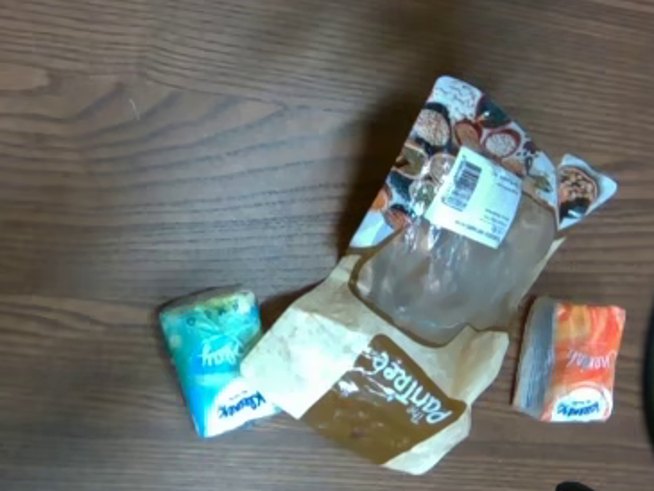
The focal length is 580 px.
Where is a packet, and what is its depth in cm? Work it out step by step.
Position in the image: (375, 361)
Endpoints: (328, 437), (532, 142)
Span in the image = √((532 - 328)² + (437 - 142)²) = 359 px
True span ≈ 18.8 cm
Depth = focal length × true span / span in the image = 580 × 18.8 / 359 = 30.4 cm
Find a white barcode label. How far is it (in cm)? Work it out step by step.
Position in the image: (473, 206)
Endpoints: (460, 233), (499, 164)
Span in the image = √((499 - 460)² + (233 - 164)²) = 79 px
True span ≈ 3.9 cm
Depth = focal length × true span / span in the image = 580 × 3.9 / 79 = 28.6 cm
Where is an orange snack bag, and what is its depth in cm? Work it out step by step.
Position in the image: (570, 346)
Endpoints: (560, 421), (576, 305)
Span in the image = √((576 - 560)² + (421 - 305)²) = 117 px
True span ≈ 7.1 cm
Depth = focal length × true span / span in the image = 580 × 7.1 / 117 = 35.2 cm
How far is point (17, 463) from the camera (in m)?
0.328
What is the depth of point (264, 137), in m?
0.334
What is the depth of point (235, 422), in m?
0.322
